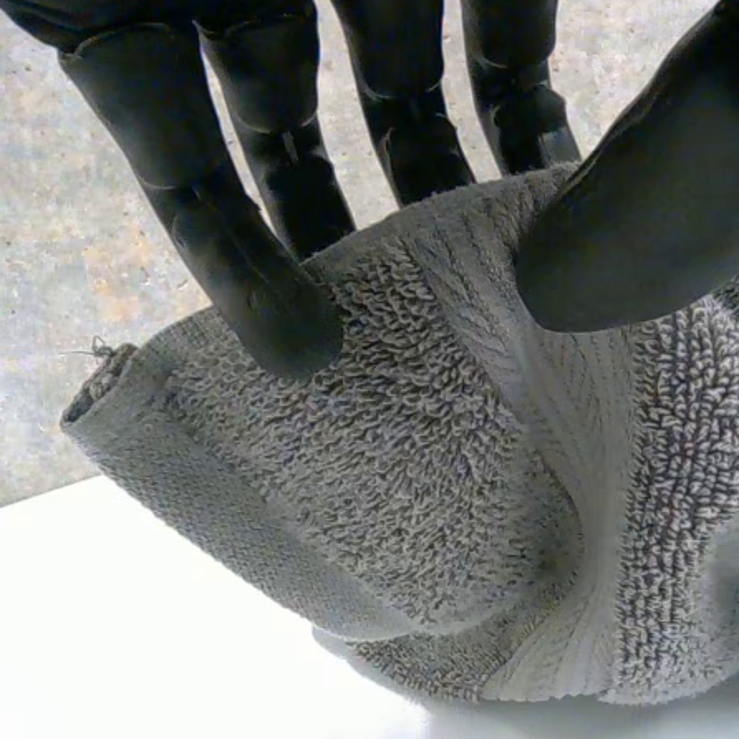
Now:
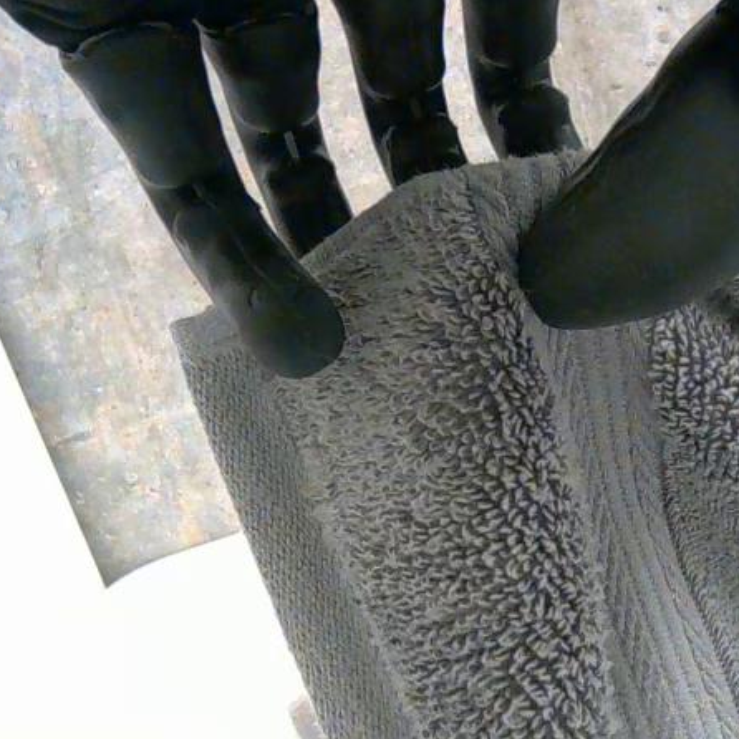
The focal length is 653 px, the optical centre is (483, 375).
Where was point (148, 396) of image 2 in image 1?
out of view
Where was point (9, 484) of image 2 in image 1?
out of view
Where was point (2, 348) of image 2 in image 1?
out of view
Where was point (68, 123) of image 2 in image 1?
out of view
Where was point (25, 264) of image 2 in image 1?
out of view
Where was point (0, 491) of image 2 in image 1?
out of view
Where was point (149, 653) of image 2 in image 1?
out of view
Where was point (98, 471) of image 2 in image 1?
out of view
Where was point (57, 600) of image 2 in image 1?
out of view
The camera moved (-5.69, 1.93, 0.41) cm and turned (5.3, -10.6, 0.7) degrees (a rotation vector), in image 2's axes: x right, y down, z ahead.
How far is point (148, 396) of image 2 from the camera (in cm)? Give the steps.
Match in image 1: out of view, so can't triangulate
Depth by eye ≈ 60.6 cm
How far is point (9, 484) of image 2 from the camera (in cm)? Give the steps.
Match in image 1: out of view, so can't triangulate
Depth by eye ≈ 52.7 cm
